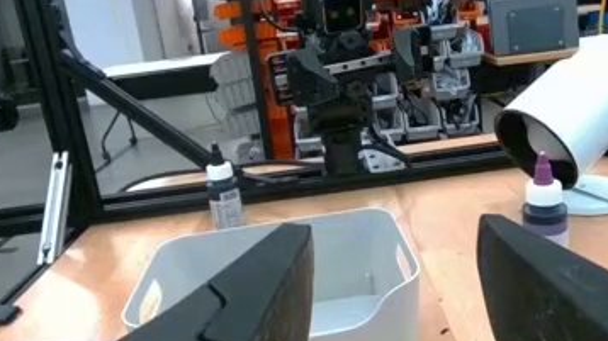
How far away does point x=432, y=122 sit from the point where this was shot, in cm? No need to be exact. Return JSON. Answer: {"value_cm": 230}
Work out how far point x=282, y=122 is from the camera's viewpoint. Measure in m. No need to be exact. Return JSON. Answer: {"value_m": 2.67}
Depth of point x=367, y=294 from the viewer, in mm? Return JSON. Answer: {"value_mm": 481}
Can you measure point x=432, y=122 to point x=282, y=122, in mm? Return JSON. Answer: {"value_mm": 745}
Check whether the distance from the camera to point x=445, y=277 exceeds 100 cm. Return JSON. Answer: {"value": false}
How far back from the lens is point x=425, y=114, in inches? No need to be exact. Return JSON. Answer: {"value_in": 92}
